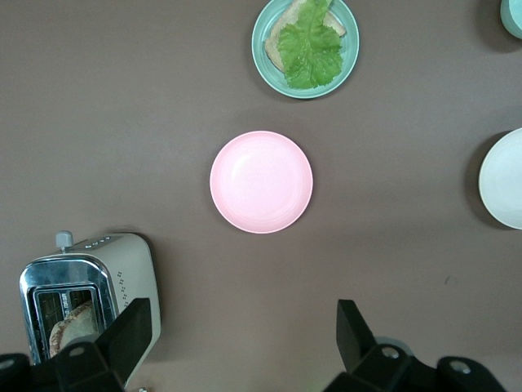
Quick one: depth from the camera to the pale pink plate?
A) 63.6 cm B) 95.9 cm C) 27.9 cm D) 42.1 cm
A
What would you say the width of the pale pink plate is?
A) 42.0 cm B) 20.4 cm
B
